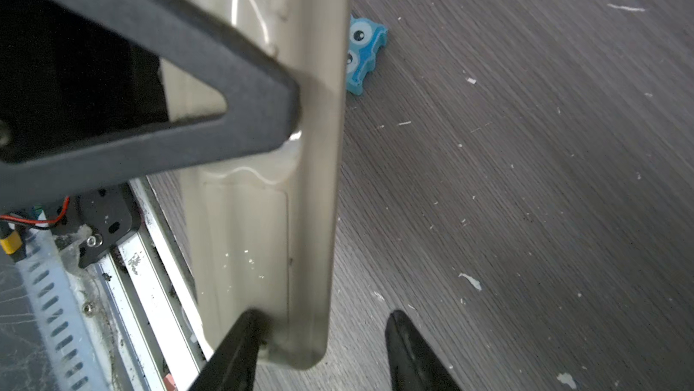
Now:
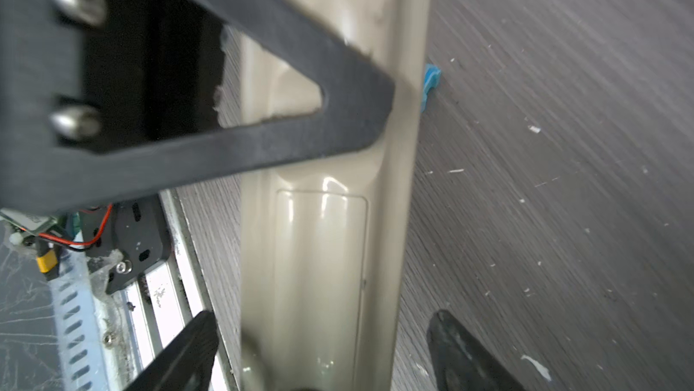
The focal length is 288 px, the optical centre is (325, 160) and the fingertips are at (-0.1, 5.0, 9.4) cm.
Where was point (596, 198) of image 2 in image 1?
[520, 137]
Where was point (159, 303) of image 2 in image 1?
[135, 271]
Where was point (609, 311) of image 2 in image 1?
[527, 230]
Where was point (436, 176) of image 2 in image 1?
[387, 129]
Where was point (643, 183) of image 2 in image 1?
[556, 122]
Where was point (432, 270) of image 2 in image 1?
[385, 213]
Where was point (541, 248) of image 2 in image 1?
[475, 184]
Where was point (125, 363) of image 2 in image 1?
[108, 328]
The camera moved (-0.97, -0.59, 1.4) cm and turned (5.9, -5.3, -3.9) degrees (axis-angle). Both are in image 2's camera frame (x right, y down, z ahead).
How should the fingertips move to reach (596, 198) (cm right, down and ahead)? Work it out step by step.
In image 1: (520, 137)
Lens distortion: small
With the camera's turn undone = (520, 137) rotated by (-5.9, 5.3, 3.9) degrees = (562, 181)
Disparity in x = 562 - 596 = -34 px
Pixels from centre = 562 - 325 = 237 px
Depth = (focal length × move right - pixels from centre × move ahead) / disparity = (288 × (-0.97) - 237 × 1.4) / (-34) = (-279.36 - 331.8) / (-34) = -611.16 / (-34) = 18.0 cm
Right of the camera ≈ 17.1 cm
Down from the camera ≈ 2.2 cm
From the fingertips = (right, down, depth) - fingertips = (17.1, 2.2, 18.0) - (-0.1, 5.0, 9.4) = (17.2, -2.8, 8.6) cm
Between the fingers? no
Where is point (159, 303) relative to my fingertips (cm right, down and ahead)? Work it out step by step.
In image 1: (135, 271)
Lens distortion: small
With the camera's turn undone = (135, 271) rotated by (-5.9, 5.3, 3.9) degrees = (156, 287)
Disparity in y = 287 - 303 = -16 px
Pixels from centre = 287 - 160 = 127 px
Depth = (focal length × move down - pixels from centre × move ahead) / disparity = (288 × (-0.59) - 127 × 1.4) / (-16) = (-169.92 - 177.8) / (-16) = -347.72 / (-16) = 21.7 cm
Right of the camera ≈ -12.4 cm
Down from the camera ≈ 10.1 cm
From the fingertips = (right, down, depth) - fingertips = (-12.4, 10.1, 21.7) - (-0.1, 5.0, 9.4) = (-12.3, 5.1, 12.3) cm
Between the fingers? no
